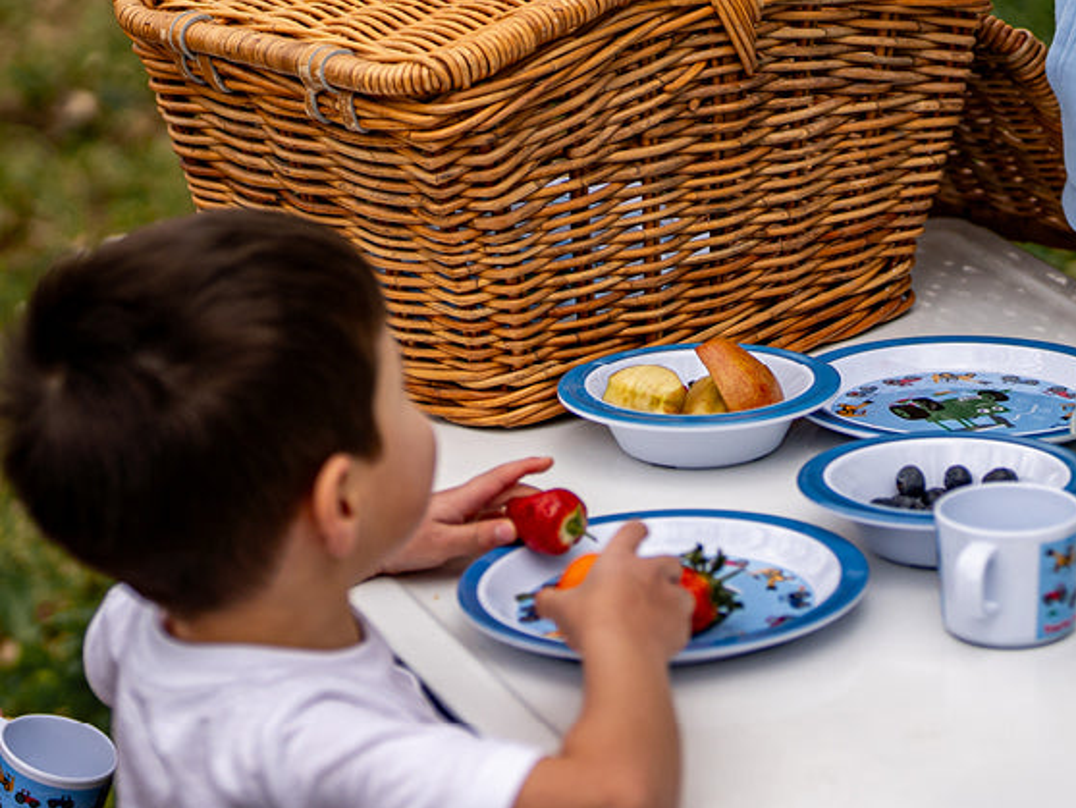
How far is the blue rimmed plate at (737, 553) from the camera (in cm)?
221.8
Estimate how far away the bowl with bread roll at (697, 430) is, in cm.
240.4
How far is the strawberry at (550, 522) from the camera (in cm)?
224.2
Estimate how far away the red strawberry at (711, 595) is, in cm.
218.4
